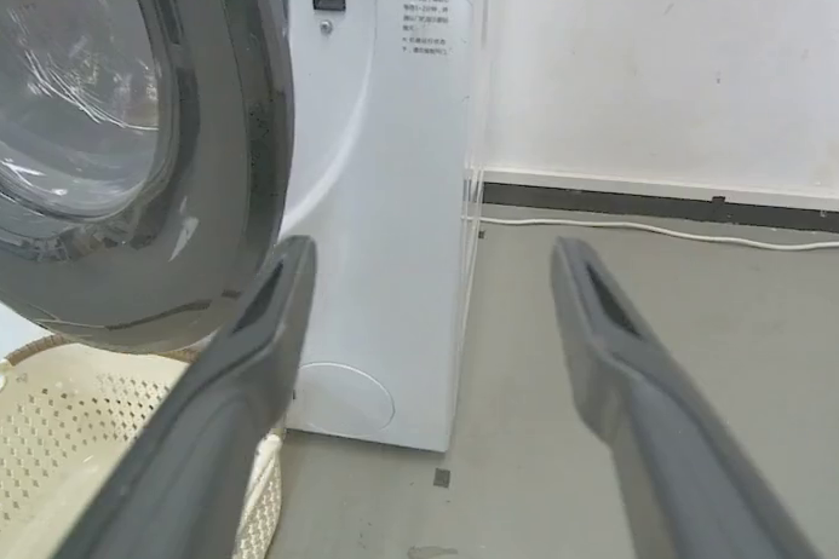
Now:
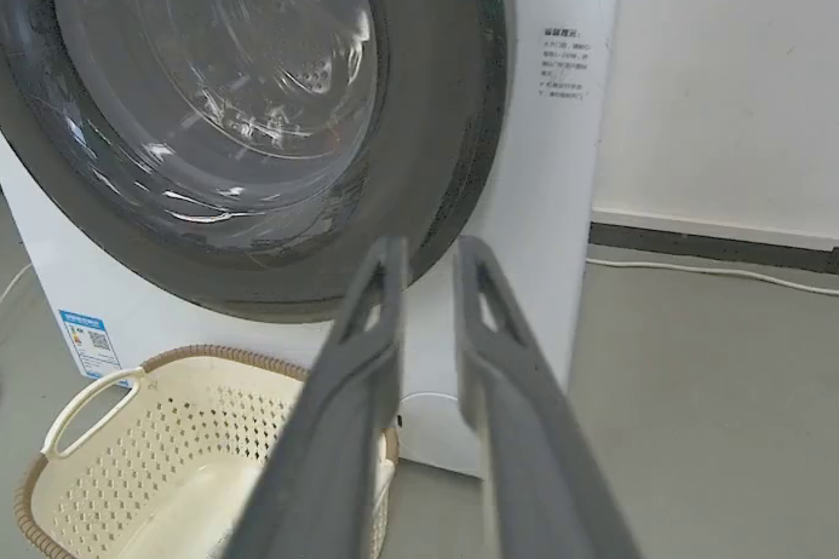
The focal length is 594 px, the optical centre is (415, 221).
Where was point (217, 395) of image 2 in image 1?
[97, 382]
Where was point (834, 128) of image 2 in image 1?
[711, 83]
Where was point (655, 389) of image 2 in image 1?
[550, 341]
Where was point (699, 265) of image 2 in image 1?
[592, 220]
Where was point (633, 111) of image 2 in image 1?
[524, 71]
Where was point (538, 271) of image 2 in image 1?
[416, 234]
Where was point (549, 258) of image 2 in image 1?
[425, 220]
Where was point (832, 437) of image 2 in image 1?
[711, 375]
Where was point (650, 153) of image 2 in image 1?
[542, 111]
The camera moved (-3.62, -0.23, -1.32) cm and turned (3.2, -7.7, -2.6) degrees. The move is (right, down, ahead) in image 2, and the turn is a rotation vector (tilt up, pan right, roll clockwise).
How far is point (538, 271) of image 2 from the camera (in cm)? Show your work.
Match in image 1: (416, 234)
Lens distortion: small
Corrected for the turn = (416, 234) rotated by (-3.2, 7.7, 2.6) degrees = (495, 269)
Parallax in x = 495 - 538 = -43 px
Pixels from centre = 495 - 415 = 80 px
Depth = (focal length · move right - pixels from centre · move ahead) / parallax = (594 · (-3.62) - 80 · (-1.32)) / (-43) = (-2150.28 - (-105.6)) / (-43) = -2044.68 / (-43) = 47.6 cm
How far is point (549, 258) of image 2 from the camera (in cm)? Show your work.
Match in image 1: (425, 220)
Lens distortion: small
Corrected for the turn = (425, 220) rotated by (-3.2, 7.7, 2.6) degrees = (505, 256)
Parallax in x = 505 - 549 = -44 px
Pixels from centre = 505 - 415 = 90 px
Depth = (focal length · move right - pixels from centre · move ahead) / parallax = (594 · (-3.62) - 90 · (-1.32)) / (-44) = (-2150.28 - (-118.8)) / (-44) = -2031.48 / (-44) = 46.2 cm
